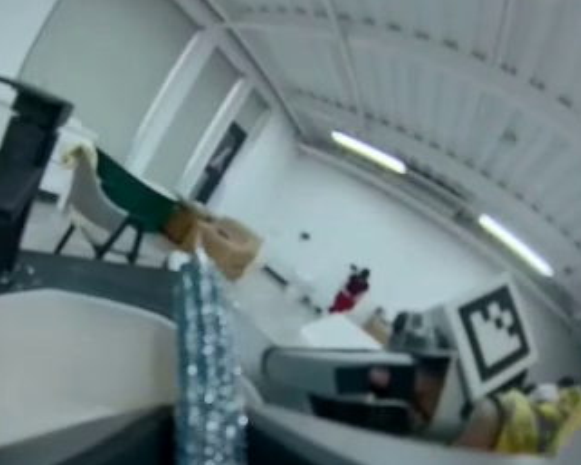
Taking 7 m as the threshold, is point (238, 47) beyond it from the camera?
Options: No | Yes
No
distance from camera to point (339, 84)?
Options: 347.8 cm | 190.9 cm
347.8 cm
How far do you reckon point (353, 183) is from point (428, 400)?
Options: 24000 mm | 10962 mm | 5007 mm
5007 mm
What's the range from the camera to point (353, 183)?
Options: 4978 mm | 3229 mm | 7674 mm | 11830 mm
4978 mm
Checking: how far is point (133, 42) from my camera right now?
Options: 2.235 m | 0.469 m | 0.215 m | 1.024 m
2.235 m
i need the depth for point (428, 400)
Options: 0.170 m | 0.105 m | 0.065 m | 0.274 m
0.170 m
